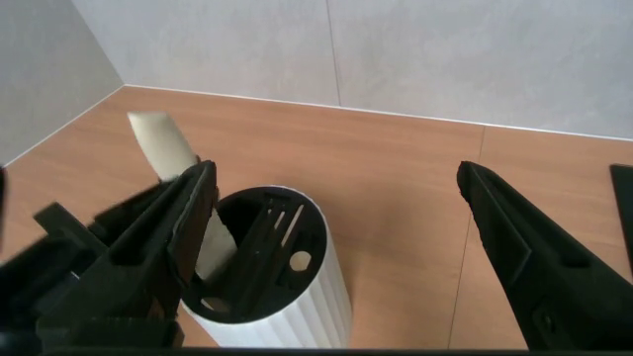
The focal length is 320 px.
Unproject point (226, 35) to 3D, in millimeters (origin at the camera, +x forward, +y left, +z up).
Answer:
(759, 207, 333)

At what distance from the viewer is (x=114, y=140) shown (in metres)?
0.92

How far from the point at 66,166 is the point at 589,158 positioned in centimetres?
120.7

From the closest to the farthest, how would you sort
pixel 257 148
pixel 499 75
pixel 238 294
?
1. pixel 238 294
2. pixel 499 75
3. pixel 257 148

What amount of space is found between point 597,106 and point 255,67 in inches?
27.04

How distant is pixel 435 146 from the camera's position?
64.9cm

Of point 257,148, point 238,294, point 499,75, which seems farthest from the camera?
point 257,148

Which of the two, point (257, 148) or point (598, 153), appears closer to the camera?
point (598, 153)

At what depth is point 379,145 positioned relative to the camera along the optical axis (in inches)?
26.99

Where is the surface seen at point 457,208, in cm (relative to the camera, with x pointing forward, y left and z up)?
(54.8, -24.1, -5.4)

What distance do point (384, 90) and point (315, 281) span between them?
0.51 m

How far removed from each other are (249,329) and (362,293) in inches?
9.55

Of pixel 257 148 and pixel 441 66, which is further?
pixel 257 148

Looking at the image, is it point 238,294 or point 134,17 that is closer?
point 238,294

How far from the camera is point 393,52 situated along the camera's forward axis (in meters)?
0.62

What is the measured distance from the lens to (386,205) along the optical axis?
22.75 inches

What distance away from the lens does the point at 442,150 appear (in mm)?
639

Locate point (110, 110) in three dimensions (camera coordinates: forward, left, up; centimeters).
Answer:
(102.5, 65.2, 21.1)

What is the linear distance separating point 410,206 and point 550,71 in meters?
0.32

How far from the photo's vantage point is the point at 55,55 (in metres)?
0.89

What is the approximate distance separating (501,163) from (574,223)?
0.15 m

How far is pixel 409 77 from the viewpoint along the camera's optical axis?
641mm

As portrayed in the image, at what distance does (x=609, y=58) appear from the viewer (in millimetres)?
487
